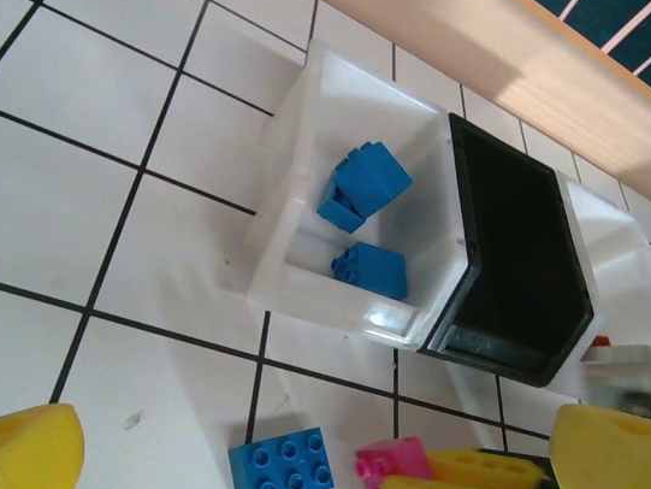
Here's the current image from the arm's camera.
(1) If you stretched a string from point 219,214 straight to the held pink lego at 392,457, how long would it be?
Solution: 0.180 metres
(2) Give me the direct distance from point 552,419 to point 312,418.
Solution: 0.225 metres
(3) Can you see whether point 219,214 or the blue lego at 278,470 is farther from the camera?
Solution: point 219,214
